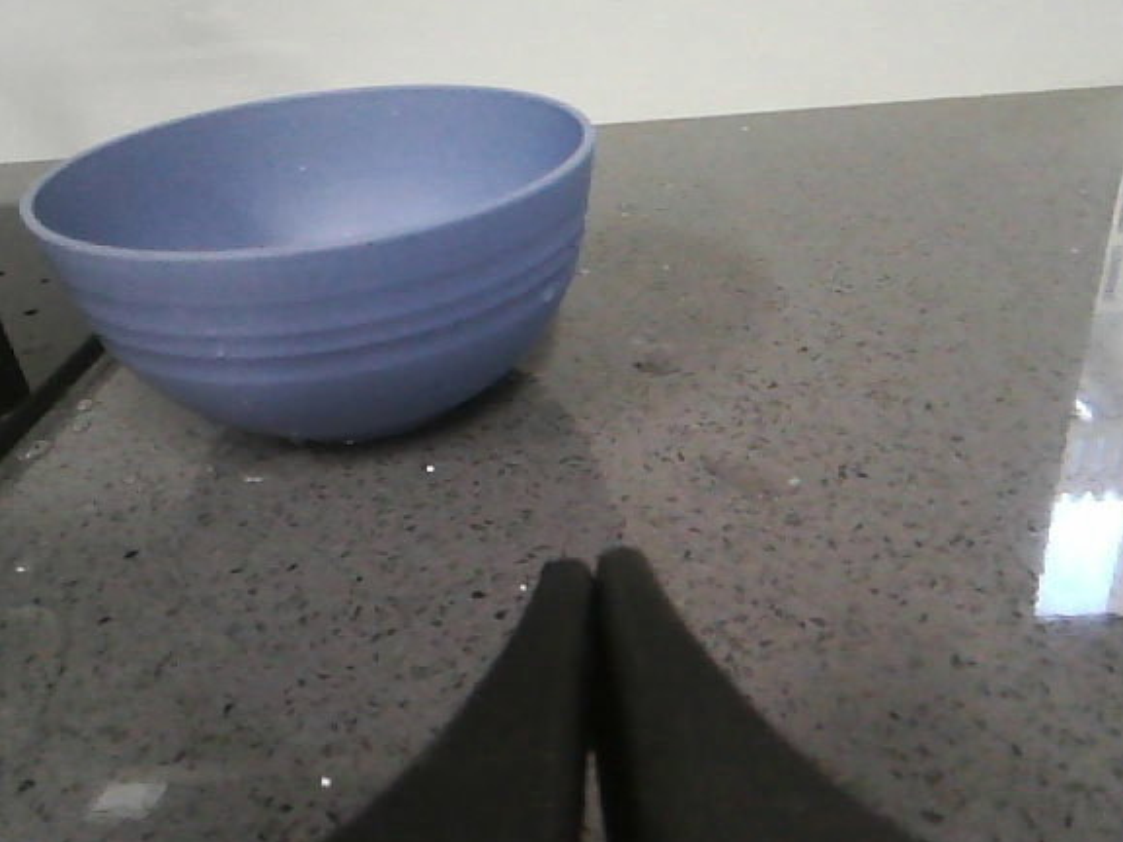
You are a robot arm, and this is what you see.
Query: I'm curious how wide the blue bowl is. Answer in a sentence.
Result: Side to side, the width of the blue bowl is about 121 mm.
Query: depth from camera for the blue bowl
Answer in a sentence.
Result: The camera's distance to the blue bowl comes out to 200 mm.
